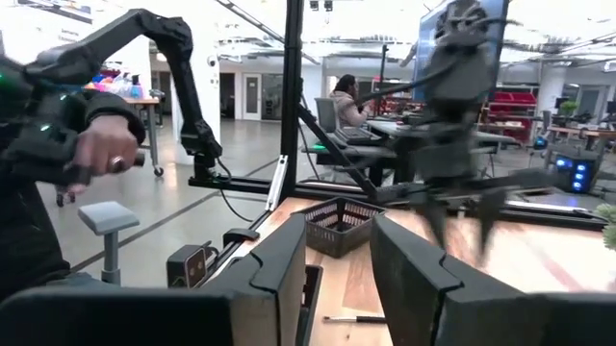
Q1. Relative to the camera, is the spot at 212,203 nearer than the spot at 553,38? (Y/N)
A1. Y

Q2. Find the real distance, not the image one, between the spot at 205,41 and the spot at 419,312. Use m. Digits only.
A2. 4.72

Q3. Given the spot at 173,264 and the spot at 205,41, return the one closer to the camera.
A3. spot at 173,264

Q4. So how far away from us is the spot at 565,25 in this picture, in m? Digits only.
A4. 4.40

Q5. Please report the distance between the lens and the spot at 473,144. Use m. Digits only.
A5. 0.32

Q6. Q: distance between the spot at 473,144 and the spot at 173,264, in m? Digits only.
A6. 0.36

Q7. Calculate the distance from the spot at 553,38 to the spot at 212,203. Use m. Digits only.
A7. 5.24

Q8. From the camera, how far is the spot at 419,312, in m? Digits only.
A8. 0.07

